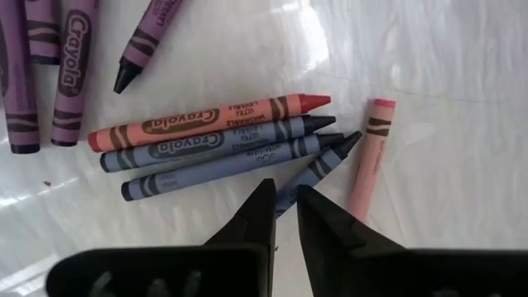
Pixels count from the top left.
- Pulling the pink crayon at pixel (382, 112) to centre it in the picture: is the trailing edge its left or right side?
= right
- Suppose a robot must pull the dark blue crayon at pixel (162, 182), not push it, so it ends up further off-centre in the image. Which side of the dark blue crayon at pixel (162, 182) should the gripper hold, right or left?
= left
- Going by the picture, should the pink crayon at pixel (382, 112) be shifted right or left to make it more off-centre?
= right
